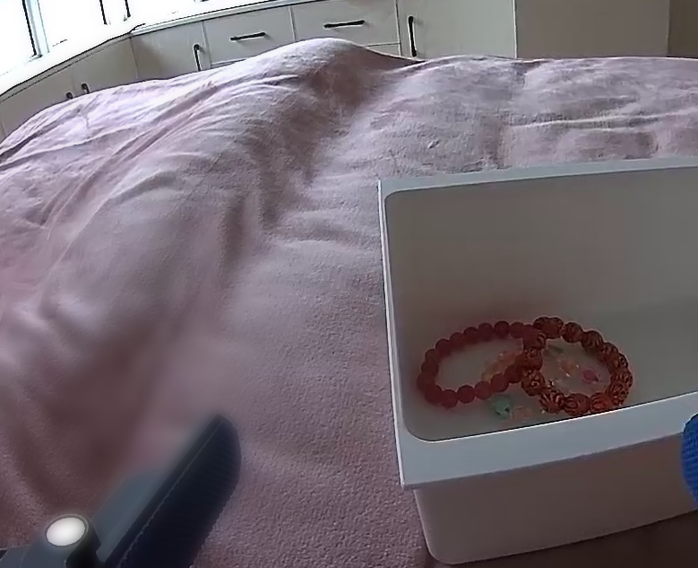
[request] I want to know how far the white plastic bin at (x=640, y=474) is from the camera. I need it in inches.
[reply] Around 6.6 inches
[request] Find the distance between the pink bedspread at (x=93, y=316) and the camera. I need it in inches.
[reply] Around 14.4 inches
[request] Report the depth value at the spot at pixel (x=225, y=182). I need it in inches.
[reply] Around 19.2 inches
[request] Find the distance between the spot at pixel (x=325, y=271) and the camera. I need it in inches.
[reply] Around 14.9 inches
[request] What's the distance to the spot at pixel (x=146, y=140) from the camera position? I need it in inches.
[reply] Around 26.5 inches
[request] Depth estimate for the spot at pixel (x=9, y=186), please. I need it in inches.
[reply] Around 28.9 inches
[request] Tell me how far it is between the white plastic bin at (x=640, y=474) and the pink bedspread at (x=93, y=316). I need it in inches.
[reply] Around 13.9 inches
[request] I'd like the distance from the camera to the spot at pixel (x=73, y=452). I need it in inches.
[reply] Around 11.3 inches
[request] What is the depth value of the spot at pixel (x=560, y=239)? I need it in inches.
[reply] Around 11.6 inches
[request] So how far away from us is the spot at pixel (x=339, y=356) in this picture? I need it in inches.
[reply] Around 12.6 inches
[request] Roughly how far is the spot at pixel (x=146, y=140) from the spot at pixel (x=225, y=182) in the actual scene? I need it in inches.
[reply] Around 10.3 inches
